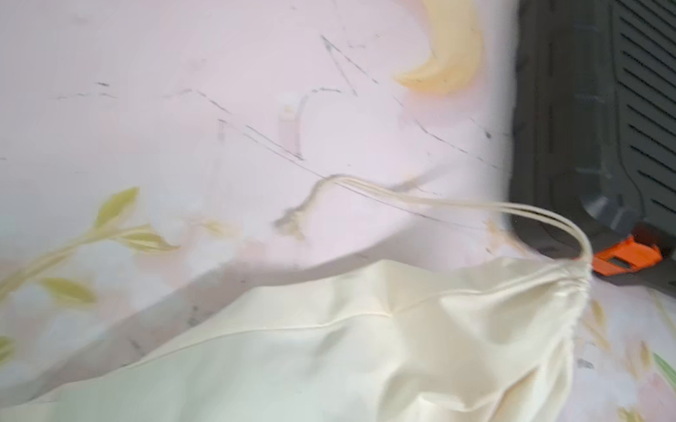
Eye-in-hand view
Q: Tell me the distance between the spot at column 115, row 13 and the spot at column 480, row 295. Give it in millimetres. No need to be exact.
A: I'd say 273 mm.
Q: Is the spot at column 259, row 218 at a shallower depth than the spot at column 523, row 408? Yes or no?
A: No.
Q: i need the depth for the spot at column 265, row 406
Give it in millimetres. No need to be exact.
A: Roughly 198 mm.
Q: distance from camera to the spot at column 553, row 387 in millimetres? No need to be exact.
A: It's about 229 mm away.
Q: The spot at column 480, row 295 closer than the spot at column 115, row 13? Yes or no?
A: Yes.
